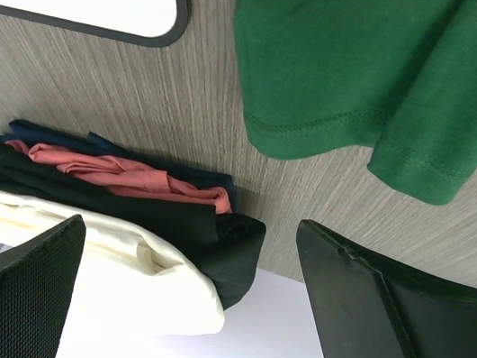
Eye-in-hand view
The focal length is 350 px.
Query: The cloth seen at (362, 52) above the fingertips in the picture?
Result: Yes
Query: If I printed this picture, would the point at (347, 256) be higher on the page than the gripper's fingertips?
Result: No
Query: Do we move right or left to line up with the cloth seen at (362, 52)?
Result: Right
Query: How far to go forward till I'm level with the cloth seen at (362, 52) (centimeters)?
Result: 3.9 cm
